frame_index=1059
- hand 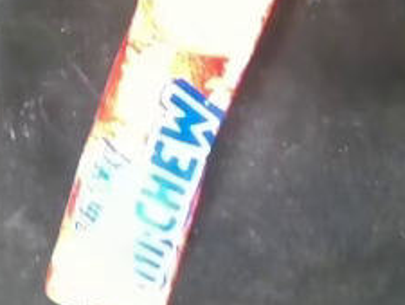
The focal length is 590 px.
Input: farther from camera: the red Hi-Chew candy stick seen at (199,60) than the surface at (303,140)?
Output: no
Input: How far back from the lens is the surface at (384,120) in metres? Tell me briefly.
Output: It's 0.138m away.
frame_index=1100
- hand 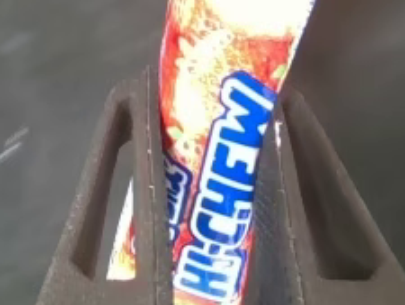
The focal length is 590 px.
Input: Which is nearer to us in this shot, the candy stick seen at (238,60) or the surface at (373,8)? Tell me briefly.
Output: The candy stick seen at (238,60), it seems.
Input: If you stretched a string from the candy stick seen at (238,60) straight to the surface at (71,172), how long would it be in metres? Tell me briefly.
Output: About 0.114m, straight-line.
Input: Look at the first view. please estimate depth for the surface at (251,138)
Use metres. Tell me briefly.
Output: 0.139m from the camera.
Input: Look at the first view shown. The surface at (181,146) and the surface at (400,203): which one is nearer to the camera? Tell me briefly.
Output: the surface at (181,146)
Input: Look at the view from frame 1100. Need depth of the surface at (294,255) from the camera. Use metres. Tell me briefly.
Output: Somewhere near 0.086m.
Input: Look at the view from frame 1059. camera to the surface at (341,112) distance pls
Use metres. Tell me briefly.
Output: 0.137m from the camera.
